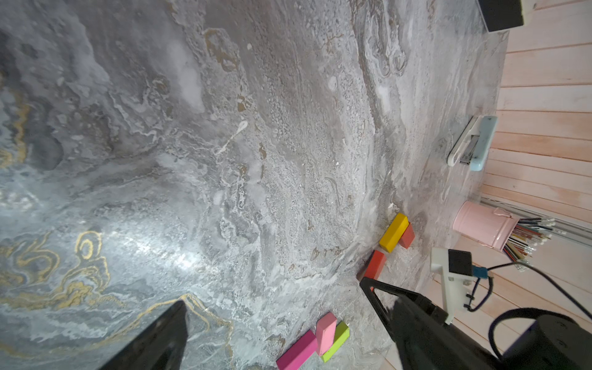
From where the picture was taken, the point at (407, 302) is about 8.9 centimeters away.
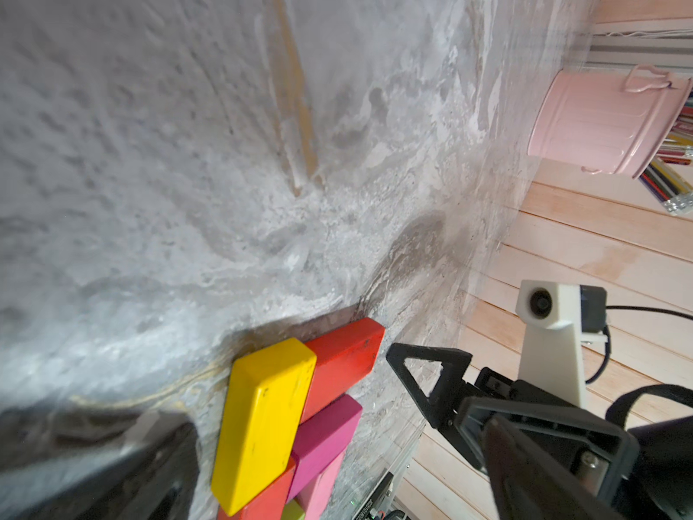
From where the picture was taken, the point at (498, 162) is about 27.9 centimeters away.
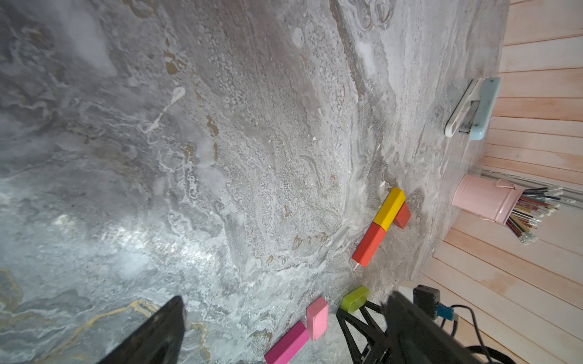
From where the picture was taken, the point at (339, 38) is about 15.8 centimeters away.
